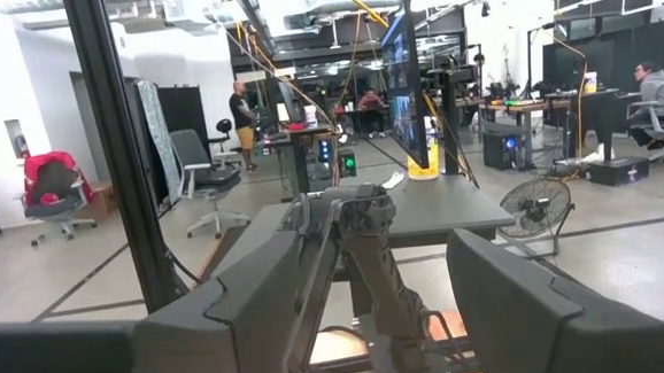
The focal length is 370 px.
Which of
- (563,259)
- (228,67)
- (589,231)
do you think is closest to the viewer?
(563,259)

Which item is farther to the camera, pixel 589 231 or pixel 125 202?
pixel 589 231

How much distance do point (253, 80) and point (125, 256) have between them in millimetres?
2961

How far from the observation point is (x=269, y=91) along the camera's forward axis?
5179 mm

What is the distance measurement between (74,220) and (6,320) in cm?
229.7

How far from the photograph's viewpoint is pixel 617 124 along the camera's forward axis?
4247 mm

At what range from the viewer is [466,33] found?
5600mm

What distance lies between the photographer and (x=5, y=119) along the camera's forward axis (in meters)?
4.77

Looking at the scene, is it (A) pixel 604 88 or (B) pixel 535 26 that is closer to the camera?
(A) pixel 604 88

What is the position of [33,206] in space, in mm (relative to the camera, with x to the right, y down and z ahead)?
(-3528, 231, 4450)

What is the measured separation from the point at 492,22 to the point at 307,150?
3.55 meters

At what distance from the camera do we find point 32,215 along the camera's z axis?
4.43 metres

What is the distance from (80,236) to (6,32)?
2778 mm

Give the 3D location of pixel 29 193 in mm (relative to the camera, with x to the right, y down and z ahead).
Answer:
(-3564, 81, 4426)

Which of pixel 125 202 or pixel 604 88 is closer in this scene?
pixel 125 202

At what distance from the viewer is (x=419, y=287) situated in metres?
2.40

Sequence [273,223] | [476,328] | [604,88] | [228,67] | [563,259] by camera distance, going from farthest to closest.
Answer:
[228,67], [604,88], [563,259], [273,223], [476,328]

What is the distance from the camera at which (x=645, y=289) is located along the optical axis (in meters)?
2.12

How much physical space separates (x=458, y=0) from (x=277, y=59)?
9.288ft

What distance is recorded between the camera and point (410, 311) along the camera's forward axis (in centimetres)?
58.4

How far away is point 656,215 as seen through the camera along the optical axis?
3.02m

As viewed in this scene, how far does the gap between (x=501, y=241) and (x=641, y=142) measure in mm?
2822

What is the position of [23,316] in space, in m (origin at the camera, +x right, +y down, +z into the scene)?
(-2.276, 0.959, 2.789)
